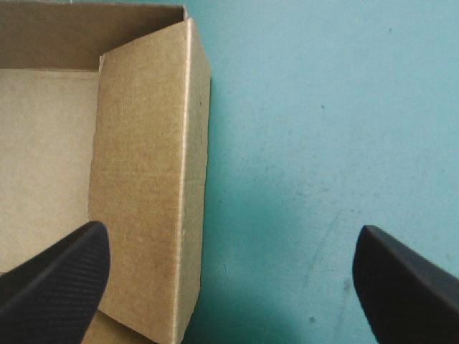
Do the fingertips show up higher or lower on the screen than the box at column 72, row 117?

lower

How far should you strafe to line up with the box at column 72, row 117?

left: 13.7 centimetres

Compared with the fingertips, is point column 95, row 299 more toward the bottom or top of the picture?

bottom

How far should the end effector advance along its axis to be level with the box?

19.6 centimetres

